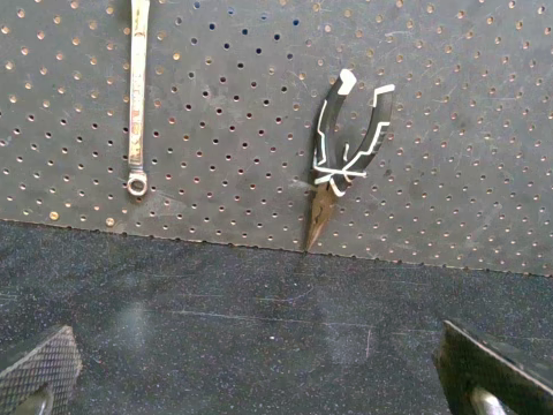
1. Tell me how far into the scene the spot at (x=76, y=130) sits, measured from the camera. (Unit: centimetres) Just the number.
30.8
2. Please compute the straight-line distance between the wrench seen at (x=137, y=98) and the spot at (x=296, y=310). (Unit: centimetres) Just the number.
22.0
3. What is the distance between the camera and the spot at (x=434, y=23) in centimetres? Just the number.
30.7
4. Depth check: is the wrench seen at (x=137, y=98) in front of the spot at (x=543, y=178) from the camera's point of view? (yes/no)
yes
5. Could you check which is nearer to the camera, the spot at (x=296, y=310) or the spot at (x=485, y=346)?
spot at (x=485, y=346)
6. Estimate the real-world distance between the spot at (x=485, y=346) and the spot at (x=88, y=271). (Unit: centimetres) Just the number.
30.2
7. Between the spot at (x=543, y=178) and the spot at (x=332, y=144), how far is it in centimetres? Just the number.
21.3
